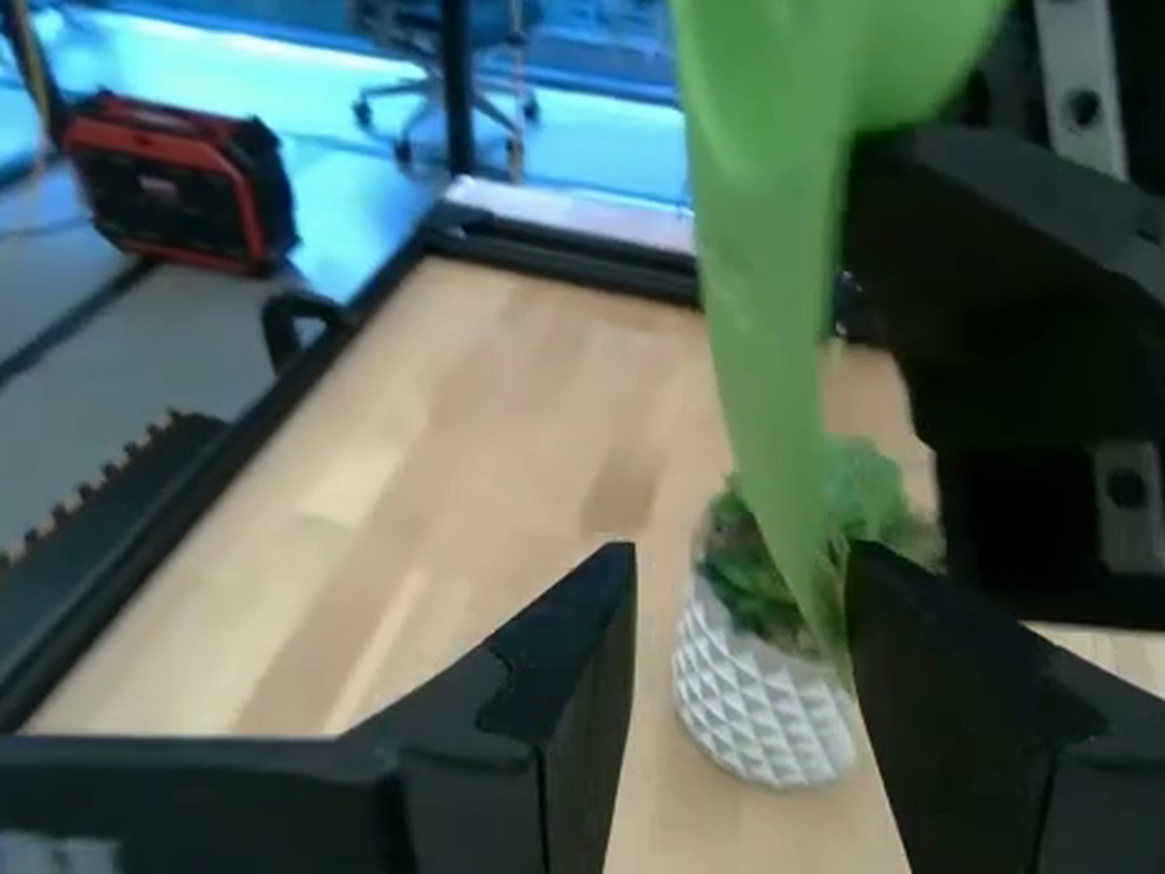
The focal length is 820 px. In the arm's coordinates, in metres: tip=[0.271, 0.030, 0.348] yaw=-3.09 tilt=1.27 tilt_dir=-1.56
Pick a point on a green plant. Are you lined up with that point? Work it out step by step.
Green plant: at (869, 508)
Going straight down, the gripper lands at: (737, 571)
Error right in the image: about 0.113 m
Error up in the image: about 0.214 m
Image right, in the arm's axes = (cos(yaw), sin(yaw)) = (cos(-3.09), sin(-3.09)) = (-0.999, -0.052)
Image up, in the arm's axes = (-sin(yaw), cos(yaw)) = (0.052, -0.999)
Move = error right * image right + error up * image up = 0.113 * (-0.999, -0.052) + 0.214 * (0.052, -0.999) = (-0.102, -0.220) m
New position = tip + move = (0.271, 0.030) + (-0.102, -0.220) = (0.169, -0.190) m
Distance to move = sqrt((-0.102)^2 + (-0.220)^2) = 0.242 m
Lined up (within 0.02 m)? 0.242 >= 0.02, so no
